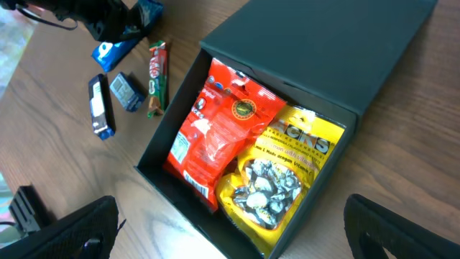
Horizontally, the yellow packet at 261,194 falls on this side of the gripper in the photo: right
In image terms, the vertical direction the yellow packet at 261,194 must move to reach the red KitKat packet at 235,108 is up.
